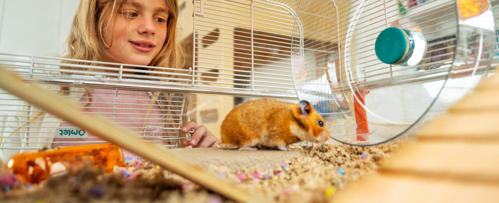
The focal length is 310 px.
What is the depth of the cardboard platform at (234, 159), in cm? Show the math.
Opposite edges: (171, 152), (301, 156)
Physical size ≈ 13.2 cm
Apparent size = √((301 − 171)² + (156 − 152)²) = 130 px
Distance = focal length × physical size / apparent size = 310 × 13.2 / 130 = 31.5 cm
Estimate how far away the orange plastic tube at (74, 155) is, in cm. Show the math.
Opposite edges: (8, 168), (122, 152)
Physical size ≈ 10.6 cm
Apparent size = √((122 − 8)² + (168 − 152)²) = 115 px
Distance = focal length × physical size / apparent size = 310 × 10.6 / 115 = 28.6 cm
